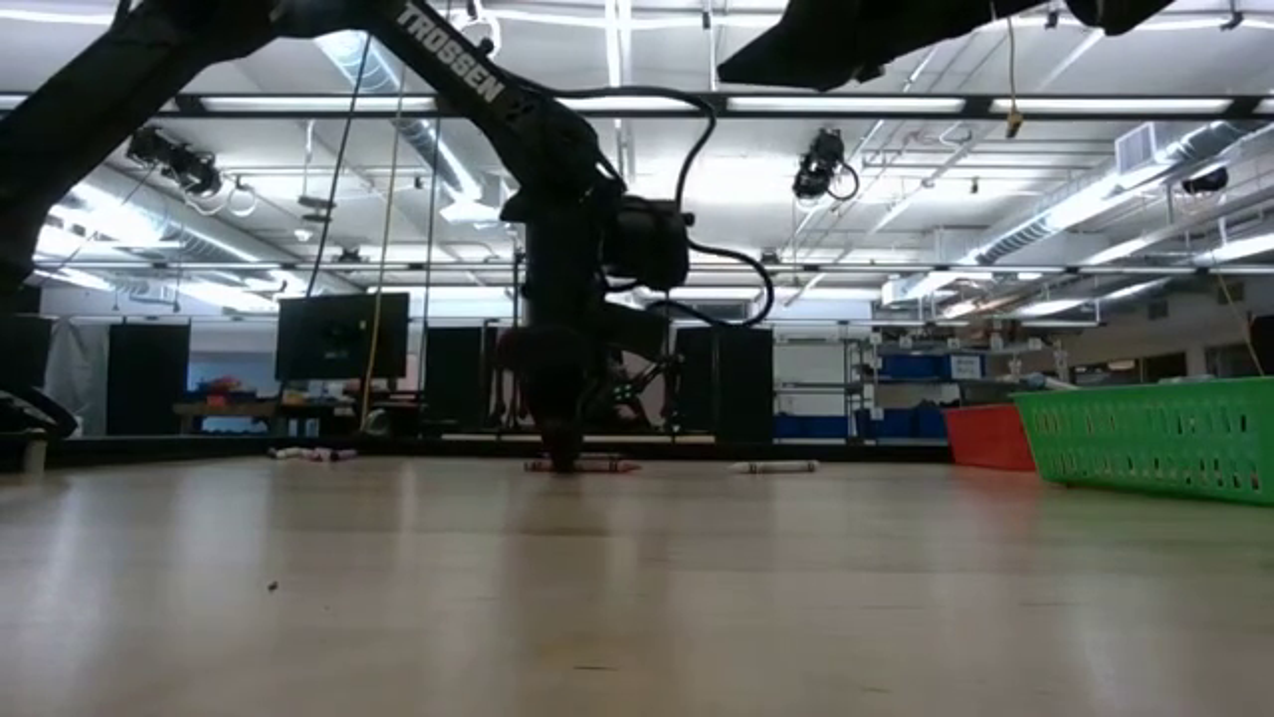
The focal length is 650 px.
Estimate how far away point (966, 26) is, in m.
0.35
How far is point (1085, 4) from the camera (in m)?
0.36
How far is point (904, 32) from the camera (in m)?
0.36
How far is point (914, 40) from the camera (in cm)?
36.8
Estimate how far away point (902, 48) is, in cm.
37.5
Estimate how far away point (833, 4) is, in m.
0.31
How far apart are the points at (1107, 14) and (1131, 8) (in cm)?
4.8
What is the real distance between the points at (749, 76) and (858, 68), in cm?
10.0
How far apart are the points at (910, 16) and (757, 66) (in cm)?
8.9
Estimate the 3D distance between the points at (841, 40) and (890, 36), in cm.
7.2
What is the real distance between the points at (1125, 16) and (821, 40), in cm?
18.8
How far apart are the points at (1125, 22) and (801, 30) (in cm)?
20.0
